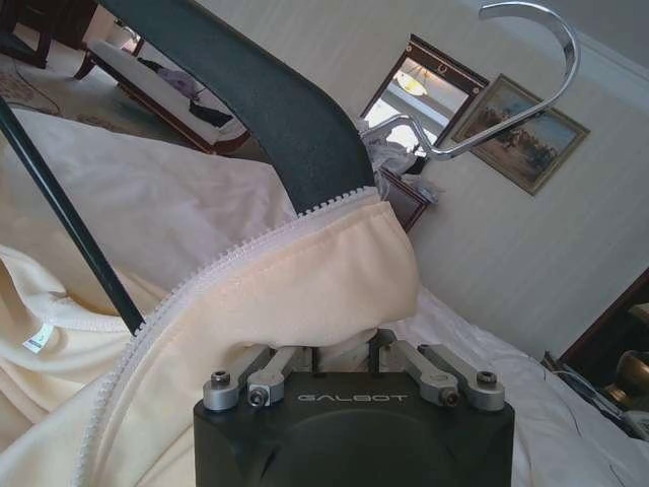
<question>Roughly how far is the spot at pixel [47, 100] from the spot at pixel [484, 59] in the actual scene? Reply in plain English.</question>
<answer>Around 324 cm.</answer>
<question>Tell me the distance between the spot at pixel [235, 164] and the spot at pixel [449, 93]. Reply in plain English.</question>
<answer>Looks like 259 cm.</answer>
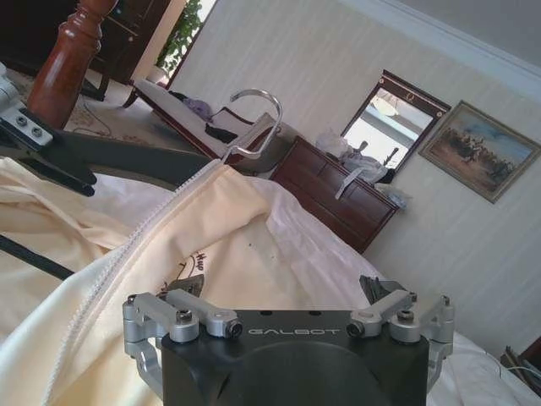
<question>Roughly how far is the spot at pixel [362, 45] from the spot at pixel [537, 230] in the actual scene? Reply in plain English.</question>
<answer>Around 244 cm.</answer>
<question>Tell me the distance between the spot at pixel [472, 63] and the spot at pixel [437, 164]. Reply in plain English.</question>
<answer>Looks like 100 cm.</answer>
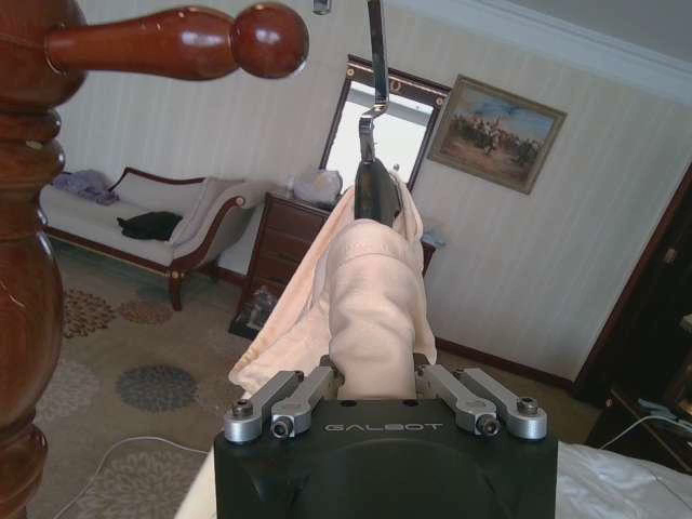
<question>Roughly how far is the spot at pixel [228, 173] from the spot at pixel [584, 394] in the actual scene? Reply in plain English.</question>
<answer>Around 333 cm.</answer>
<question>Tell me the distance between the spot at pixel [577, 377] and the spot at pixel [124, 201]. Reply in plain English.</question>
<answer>Looks like 387 cm.</answer>
